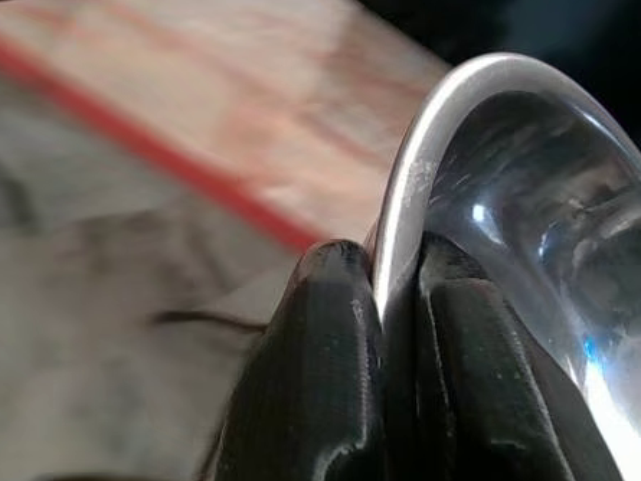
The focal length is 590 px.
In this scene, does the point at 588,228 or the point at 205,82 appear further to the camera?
the point at 205,82

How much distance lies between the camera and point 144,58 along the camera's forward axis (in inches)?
13.56

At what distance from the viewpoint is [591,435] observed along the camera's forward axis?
61 mm

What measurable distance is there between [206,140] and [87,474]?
2.334 ft

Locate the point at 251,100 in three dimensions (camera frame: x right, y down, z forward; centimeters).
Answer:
(-4.6, -9.3, 38.5)

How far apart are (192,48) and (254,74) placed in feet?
0.158

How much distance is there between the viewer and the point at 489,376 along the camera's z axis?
0.062 metres

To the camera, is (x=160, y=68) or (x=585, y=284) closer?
(x=585, y=284)

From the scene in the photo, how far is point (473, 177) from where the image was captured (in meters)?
0.153

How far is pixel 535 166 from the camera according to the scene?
16.4 cm

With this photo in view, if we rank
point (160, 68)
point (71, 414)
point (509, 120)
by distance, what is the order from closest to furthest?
point (509, 120) < point (160, 68) < point (71, 414)

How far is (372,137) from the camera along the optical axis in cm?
45.5

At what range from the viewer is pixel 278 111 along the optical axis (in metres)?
0.394

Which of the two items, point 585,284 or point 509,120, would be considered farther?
point 585,284

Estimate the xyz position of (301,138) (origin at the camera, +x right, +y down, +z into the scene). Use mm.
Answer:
(-12, -65, 376)

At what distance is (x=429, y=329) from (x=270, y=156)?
0.270 meters

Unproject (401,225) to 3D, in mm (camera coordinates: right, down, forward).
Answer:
(12, -2, 86)

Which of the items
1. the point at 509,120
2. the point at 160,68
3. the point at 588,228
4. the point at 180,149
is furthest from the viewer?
the point at 160,68

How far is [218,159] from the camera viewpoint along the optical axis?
0.296 m

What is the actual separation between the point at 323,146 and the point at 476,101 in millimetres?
277

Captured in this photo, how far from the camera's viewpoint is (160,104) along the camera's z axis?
0.310m

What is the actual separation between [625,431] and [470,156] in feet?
0.352

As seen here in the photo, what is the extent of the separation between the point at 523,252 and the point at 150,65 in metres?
0.255
